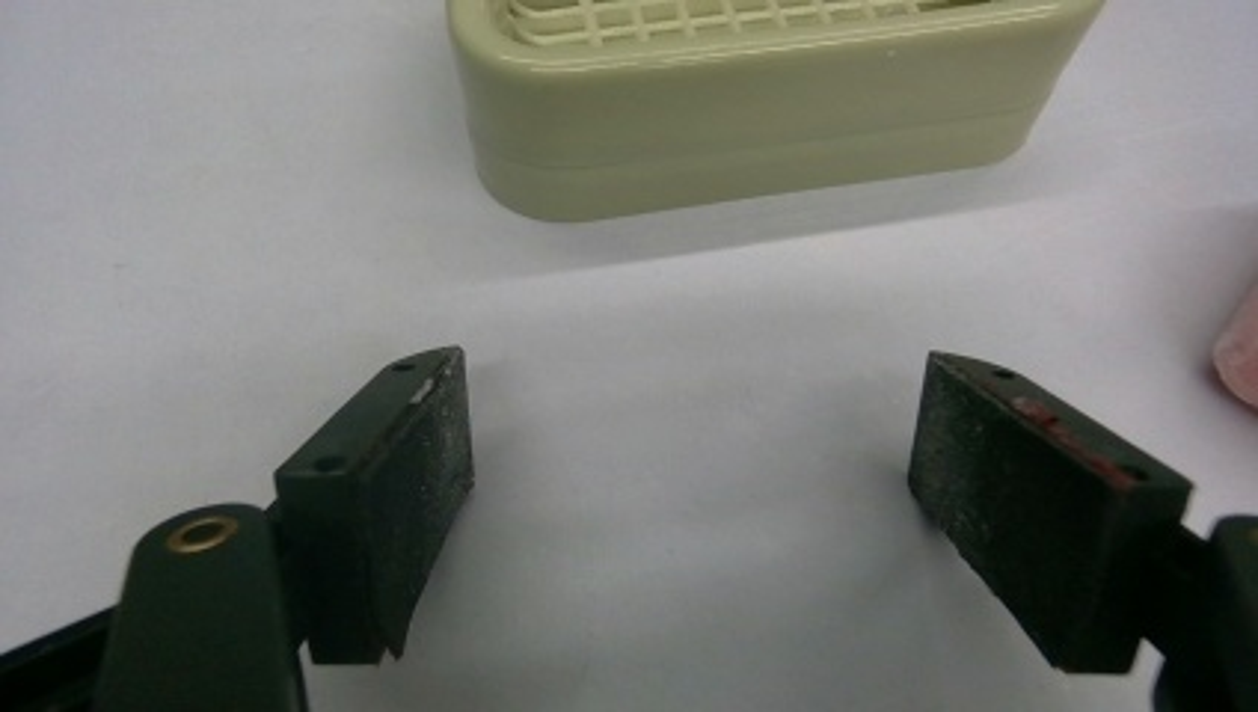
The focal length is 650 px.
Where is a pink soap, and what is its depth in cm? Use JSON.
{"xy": [1238, 342], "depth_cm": 10.4}
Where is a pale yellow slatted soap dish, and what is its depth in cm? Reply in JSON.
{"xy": [654, 105], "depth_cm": 10.9}
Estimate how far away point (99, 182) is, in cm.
13.4
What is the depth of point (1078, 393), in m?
0.110
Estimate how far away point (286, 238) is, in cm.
12.7
